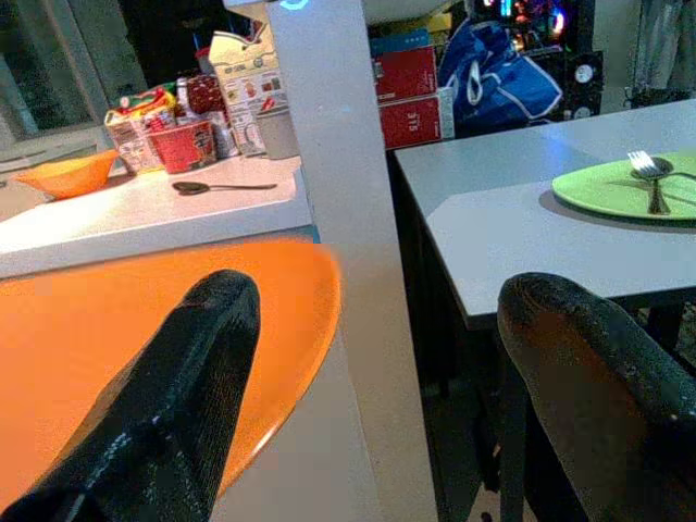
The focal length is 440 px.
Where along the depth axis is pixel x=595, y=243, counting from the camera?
46.5 cm.
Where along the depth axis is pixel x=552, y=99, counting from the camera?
107.4 cm.
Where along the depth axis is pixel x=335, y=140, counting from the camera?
48.9 cm.
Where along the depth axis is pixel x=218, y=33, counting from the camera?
84.3 cm.
